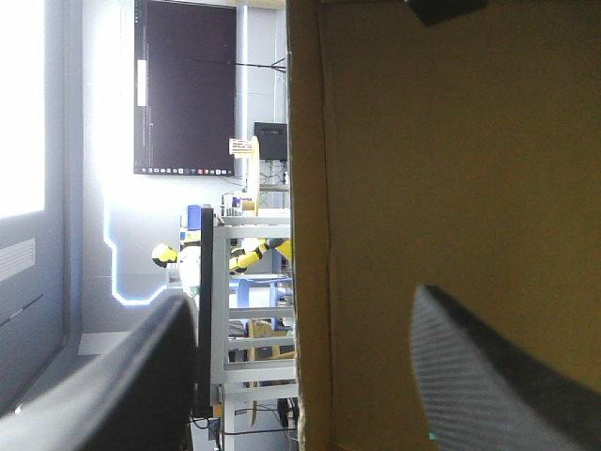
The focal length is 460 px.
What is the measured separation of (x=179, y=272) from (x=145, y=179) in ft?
10.105

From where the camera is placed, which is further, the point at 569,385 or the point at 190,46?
the point at 190,46

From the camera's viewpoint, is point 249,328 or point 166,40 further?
point 166,40

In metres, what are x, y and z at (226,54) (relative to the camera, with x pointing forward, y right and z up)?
(5.509, -0.831, 1.752)

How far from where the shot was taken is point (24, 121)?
13.752ft

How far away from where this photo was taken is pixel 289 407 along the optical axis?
2.071 meters

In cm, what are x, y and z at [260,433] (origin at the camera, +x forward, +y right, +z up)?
(202.0, -15.8, -99.9)

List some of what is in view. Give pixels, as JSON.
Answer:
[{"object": "box", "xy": [452, 168]}]

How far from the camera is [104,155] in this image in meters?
5.272

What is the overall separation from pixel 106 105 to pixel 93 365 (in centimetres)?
567.7

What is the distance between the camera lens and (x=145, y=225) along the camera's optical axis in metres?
5.408

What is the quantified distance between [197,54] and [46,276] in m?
2.893

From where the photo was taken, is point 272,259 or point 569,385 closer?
point 569,385

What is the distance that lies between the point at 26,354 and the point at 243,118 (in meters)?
3.273

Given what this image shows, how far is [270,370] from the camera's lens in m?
1.917

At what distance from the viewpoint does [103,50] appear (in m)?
5.207

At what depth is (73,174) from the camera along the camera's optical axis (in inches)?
201.52

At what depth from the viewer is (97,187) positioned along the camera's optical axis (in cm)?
527.2
